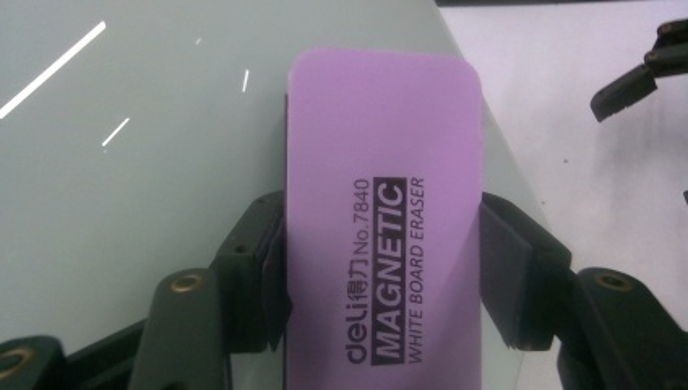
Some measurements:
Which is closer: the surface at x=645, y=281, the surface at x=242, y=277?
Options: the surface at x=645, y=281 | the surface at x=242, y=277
the surface at x=242, y=277
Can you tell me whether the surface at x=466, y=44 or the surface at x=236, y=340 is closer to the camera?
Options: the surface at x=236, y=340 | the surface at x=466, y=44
the surface at x=236, y=340
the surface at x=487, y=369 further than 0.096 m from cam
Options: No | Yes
Yes
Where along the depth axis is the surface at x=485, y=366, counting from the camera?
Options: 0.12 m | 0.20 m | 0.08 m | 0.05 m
0.20 m
